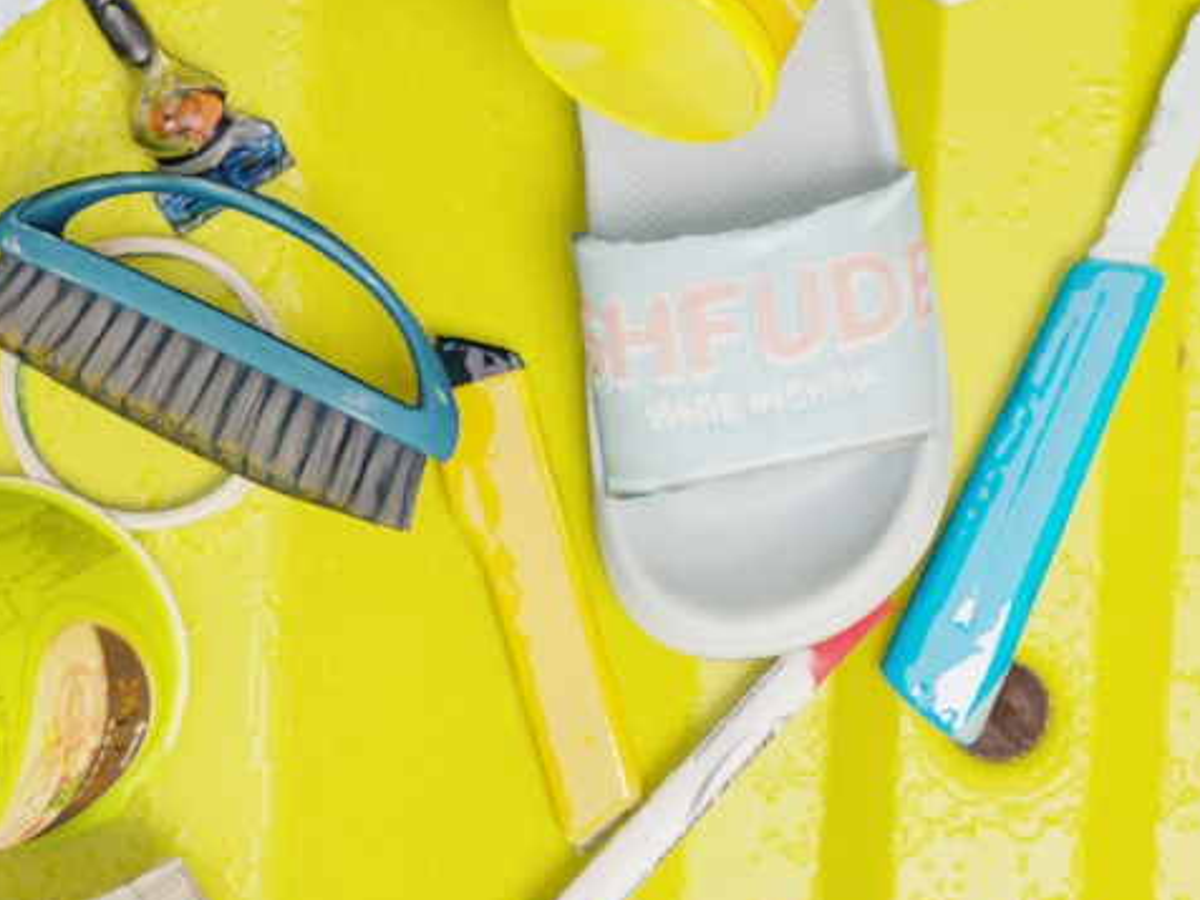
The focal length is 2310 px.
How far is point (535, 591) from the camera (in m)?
0.663
